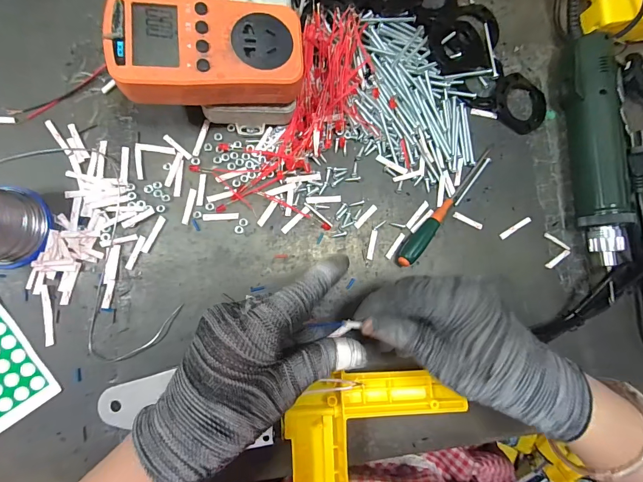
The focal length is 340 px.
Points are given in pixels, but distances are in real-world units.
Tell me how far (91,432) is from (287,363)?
19.1 cm

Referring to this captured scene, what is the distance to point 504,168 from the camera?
33.4 centimetres

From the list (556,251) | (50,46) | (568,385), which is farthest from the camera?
(556,251)

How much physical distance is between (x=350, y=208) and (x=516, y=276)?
17.3cm

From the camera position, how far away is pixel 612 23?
0.33 m

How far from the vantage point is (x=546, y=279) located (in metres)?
0.33

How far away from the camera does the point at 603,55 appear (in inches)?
12.44

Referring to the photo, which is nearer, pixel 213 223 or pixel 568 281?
pixel 213 223

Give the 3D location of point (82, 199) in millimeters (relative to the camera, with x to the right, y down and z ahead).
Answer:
(-197, -34, 279)

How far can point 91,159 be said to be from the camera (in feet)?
0.93

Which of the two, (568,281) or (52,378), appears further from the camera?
(568,281)

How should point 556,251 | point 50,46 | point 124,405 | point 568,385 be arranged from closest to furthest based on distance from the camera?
1. point 568,385
2. point 124,405
3. point 50,46
4. point 556,251

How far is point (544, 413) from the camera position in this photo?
206mm

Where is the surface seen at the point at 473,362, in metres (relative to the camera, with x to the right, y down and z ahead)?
(0.092, 0.074, 0.206)

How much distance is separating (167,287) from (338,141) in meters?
0.19

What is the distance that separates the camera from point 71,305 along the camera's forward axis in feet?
0.90

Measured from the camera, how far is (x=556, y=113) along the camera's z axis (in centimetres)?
35.0

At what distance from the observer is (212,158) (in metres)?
0.29

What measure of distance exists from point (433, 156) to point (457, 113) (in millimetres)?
49

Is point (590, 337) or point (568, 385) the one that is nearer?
point (568, 385)

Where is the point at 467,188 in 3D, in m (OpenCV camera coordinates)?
(0.140, -0.051, 0.325)

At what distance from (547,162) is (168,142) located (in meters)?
0.36

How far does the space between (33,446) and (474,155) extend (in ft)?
1.46
